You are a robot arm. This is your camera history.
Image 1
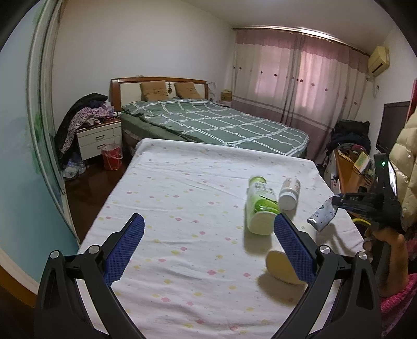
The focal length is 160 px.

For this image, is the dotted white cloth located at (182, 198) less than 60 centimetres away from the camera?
yes

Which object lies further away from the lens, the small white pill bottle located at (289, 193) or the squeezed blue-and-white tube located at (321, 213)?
the small white pill bottle

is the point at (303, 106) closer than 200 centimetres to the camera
no

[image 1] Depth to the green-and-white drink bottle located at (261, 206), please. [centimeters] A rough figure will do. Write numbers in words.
twenty-four centimetres

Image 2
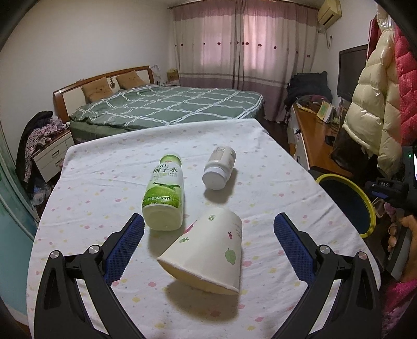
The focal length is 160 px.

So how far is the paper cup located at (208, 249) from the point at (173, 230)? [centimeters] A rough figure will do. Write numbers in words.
nine centimetres

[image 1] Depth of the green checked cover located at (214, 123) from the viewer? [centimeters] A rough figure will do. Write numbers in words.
one hundred sixty-four centimetres

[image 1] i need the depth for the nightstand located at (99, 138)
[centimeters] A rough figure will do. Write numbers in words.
one hundred fifty-five centimetres

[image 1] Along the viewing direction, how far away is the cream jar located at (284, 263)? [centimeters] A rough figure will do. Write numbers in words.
seventeen centimetres

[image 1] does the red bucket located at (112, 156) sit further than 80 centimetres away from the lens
yes

